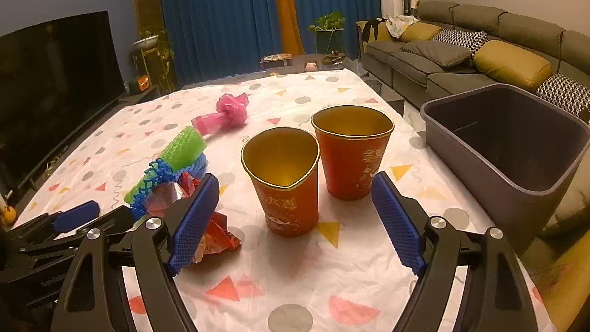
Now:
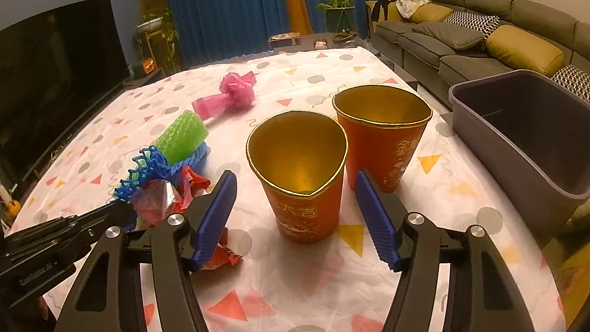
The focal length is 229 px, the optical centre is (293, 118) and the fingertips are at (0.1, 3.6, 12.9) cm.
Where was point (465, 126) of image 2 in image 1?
[435, 138]
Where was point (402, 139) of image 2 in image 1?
[368, 148]
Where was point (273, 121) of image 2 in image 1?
[261, 136]
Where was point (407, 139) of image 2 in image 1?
[372, 148]
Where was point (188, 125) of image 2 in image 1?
[189, 139]
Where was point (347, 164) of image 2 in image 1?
[324, 171]
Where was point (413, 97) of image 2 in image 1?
[379, 114]
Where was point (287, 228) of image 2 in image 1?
[273, 221]
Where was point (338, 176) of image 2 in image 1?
[310, 175]
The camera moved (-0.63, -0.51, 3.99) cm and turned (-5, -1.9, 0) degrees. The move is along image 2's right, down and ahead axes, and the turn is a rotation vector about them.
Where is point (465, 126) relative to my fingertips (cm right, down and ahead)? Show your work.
Match in image 1: (435, 138)
Lens distortion: too large to triangulate
Estimated depth ≈ 20.3 cm
Right of the camera ≈ 19.2 cm
Down from the camera ≈ 0.8 cm
Offset = (right, down, depth) - fingertips = (19.2, 0.8, 20.3) - (0.1, 3.6, 12.9) = (19.1, -2.8, 7.4) cm
Would the fingertips close on that exact spot? no
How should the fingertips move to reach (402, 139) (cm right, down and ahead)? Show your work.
Match in image 1: (368, 148)
Lens distortion: too large to triangulate
Estimated depth ≈ 14.2 cm
Right of the camera ≈ 7.4 cm
Down from the camera ≈ 1.4 cm
Offset = (right, down, depth) - fingertips = (7.4, 1.4, 14.2) - (0.1, 3.6, 12.9) = (7.3, -2.2, 1.3) cm
Would the fingertips close on that exact spot? no
